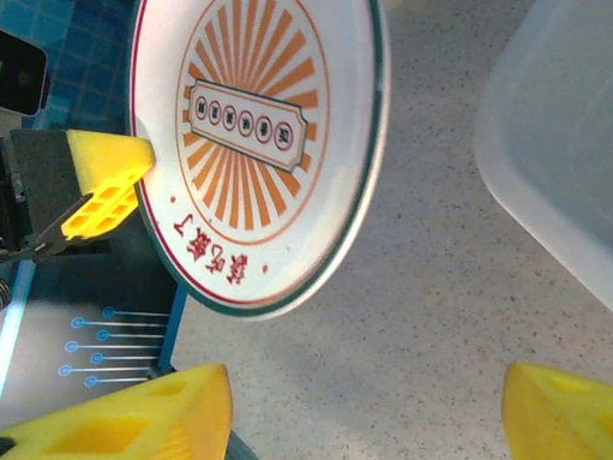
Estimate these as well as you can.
Where does the plastic bin at (612, 100) sit laterally compared with the fingertips? Answer in cm. Reply in plain English. Measured sideways from the fingers, the position of the plastic bin at (612, 100) is 10.6 centimeters to the right.
I need the approach-axis distance from the fingertips to the plastic bin at (612, 100). Answer in cm. Reply in plain English. Along the gripper's pointing direction, the plastic bin at (612, 100) lies ahead of the fingertips by 13.2 centimeters.
Fingertips to the plate at (259, 78), what's the distance? Answer in cm. Reply in plain English. Distance from the fingertips to the plate at (259, 78): 13.9 centimeters.
